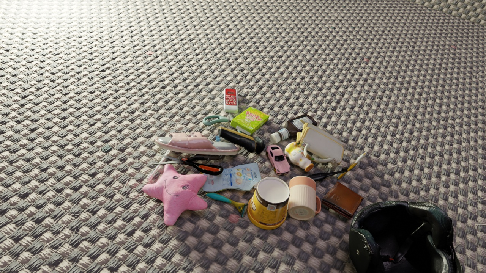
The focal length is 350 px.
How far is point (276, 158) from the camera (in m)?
1.155
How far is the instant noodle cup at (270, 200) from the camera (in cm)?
99.5
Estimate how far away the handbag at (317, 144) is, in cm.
116.9
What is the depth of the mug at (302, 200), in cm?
104.6
